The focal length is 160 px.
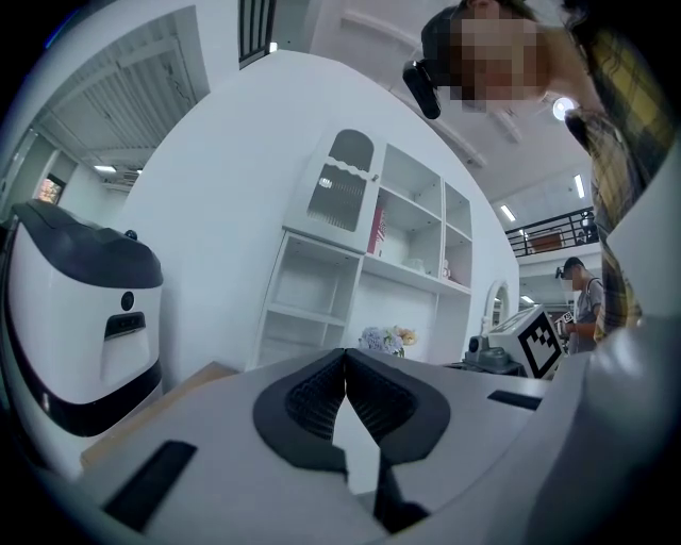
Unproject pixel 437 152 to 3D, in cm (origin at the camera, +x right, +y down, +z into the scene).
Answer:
(95.3, -116.2, 122.4)

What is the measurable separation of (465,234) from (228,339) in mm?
1325

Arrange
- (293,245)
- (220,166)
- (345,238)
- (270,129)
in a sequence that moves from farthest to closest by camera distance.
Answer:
(270,129)
(220,166)
(293,245)
(345,238)

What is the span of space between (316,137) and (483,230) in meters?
1.72

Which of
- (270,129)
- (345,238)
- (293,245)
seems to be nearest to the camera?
(345,238)

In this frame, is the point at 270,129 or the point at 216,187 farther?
the point at 270,129

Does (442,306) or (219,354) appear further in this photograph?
(442,306)

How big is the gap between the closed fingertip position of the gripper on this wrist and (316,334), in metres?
0.66

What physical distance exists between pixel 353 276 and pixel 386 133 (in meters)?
1.25

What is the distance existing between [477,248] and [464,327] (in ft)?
2.95

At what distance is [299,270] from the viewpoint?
73.1 centimetres

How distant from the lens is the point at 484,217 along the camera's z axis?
1.35 metres

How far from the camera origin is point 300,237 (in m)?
0.51

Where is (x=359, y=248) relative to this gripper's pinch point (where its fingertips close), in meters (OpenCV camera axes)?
(0.055, -0.131, 0.439)

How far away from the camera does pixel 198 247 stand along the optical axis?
598 mm

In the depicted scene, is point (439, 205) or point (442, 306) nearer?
point (439, 205)

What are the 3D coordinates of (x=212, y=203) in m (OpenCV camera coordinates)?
(-0.630, -0.330, 0.631)

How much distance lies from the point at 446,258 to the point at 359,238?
73.3 cm

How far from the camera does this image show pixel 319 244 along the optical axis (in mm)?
528

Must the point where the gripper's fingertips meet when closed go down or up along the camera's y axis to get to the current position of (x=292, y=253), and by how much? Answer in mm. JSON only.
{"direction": "up", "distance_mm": 132}

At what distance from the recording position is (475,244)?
1193 millimetres

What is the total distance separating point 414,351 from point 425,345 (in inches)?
3.60

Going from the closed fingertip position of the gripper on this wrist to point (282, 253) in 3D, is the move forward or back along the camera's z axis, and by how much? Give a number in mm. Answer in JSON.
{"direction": "forward", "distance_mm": 378}

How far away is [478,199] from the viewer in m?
1.35

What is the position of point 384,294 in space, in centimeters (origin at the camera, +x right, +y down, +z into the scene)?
(23.9, 12.8, 85.1)

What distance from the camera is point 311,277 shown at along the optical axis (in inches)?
29.27

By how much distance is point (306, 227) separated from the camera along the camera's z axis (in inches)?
19.82
